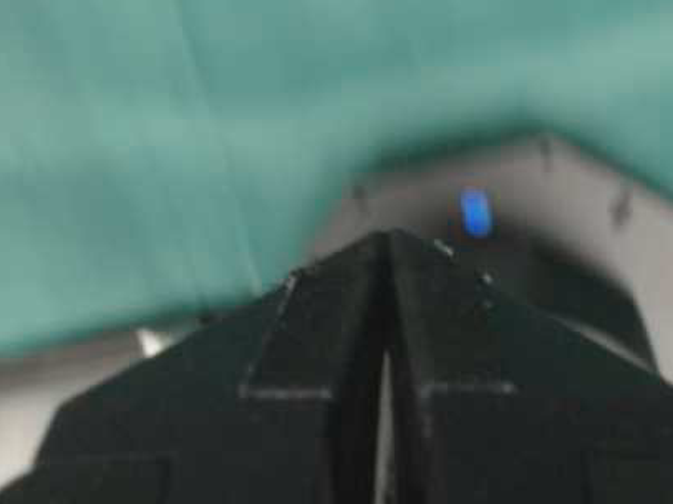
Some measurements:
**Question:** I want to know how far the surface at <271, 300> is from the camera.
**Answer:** It's 118 mm away.

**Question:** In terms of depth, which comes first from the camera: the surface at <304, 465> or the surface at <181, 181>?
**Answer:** Pretty sure it's the surface at <304, 465>.

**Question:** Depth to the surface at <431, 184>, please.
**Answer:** Depth: 443 mm.

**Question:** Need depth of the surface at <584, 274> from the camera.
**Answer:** Somewhere near 390 mm.

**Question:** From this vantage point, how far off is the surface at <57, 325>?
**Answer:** I'd say 503 mm.

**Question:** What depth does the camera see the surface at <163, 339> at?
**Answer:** 498 mm from the camera.

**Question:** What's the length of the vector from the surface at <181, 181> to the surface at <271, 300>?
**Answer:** Approximately 359 mm.

